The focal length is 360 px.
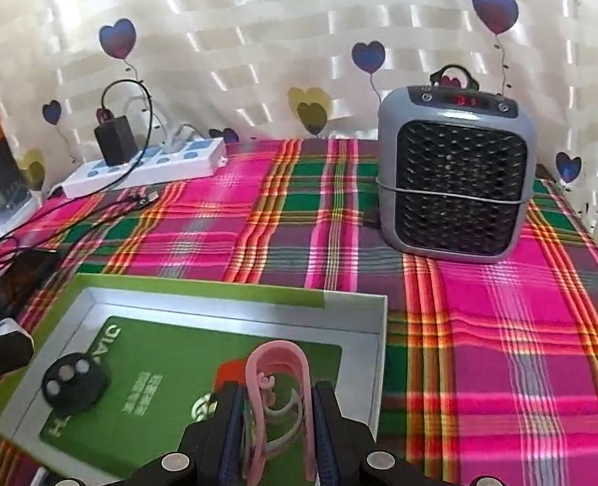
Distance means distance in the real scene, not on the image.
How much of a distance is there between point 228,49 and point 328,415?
0.474 m

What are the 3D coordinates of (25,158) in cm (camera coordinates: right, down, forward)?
(-43.0, -15.7, 45.0)

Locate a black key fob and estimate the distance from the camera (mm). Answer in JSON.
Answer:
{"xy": [77, 382], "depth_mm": 192}

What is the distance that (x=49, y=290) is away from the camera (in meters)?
0.299

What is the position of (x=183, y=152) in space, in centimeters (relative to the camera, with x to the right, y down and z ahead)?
(-15.2, -12.6, 46.1)

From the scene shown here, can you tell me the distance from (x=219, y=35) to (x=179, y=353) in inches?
15.97

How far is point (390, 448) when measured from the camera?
163mm

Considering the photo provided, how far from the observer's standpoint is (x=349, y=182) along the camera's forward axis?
0.394 metres

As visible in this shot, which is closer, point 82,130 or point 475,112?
point 475,112

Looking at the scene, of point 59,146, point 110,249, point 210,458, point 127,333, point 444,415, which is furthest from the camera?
point 59,146

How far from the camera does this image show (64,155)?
1.767ft

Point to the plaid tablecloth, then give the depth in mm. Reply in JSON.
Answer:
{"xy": [511, 378], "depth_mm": 186}

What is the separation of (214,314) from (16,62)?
52.8 centimetres

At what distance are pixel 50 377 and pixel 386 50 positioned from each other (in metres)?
0.488

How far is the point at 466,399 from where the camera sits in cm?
18.0

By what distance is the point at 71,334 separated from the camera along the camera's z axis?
24.3 centimetres

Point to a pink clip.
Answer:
(279, 407)

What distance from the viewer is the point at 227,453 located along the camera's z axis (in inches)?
2.99

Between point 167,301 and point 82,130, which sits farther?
point 82,130

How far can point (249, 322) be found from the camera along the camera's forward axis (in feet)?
0.786
